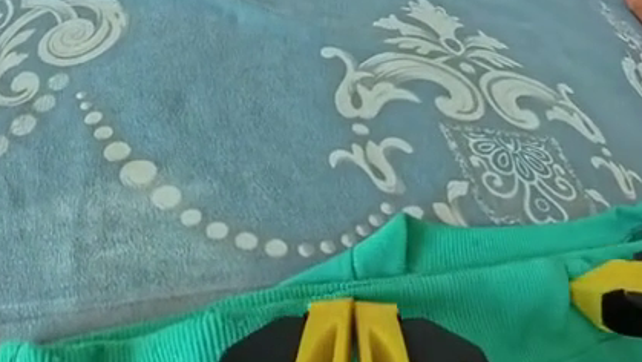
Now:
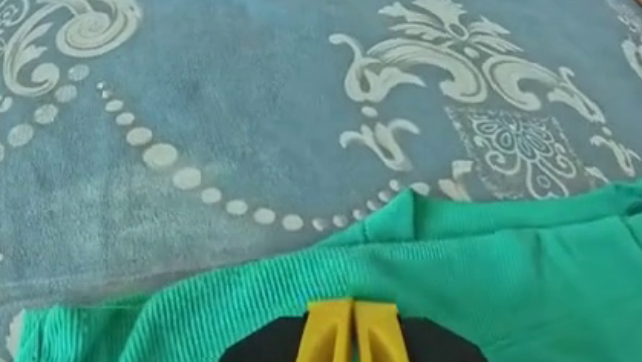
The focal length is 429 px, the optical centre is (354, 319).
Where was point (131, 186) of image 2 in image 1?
[106, 205]
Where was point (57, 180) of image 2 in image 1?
[31, 196]
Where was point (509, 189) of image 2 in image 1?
[506, 213]
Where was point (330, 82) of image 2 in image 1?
[320, 97]
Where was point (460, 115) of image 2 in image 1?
[456, 134]
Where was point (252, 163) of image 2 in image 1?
[234, 182]
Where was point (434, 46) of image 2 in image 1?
[429, 61]
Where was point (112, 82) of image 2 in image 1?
[92, 92]
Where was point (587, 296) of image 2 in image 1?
[587, 328]
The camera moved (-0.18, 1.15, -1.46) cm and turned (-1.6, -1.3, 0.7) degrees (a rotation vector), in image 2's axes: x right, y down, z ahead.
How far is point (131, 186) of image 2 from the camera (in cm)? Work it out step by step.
Same point in image 1: (106, 205)
Lens distortion: too large to triangulate
Depth ≈ 22.8 cm
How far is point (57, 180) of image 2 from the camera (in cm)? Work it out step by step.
Same point in image 1: (31, 196)
Lens distortion: too large to triangulate
Depth ≈ 21.9 cm
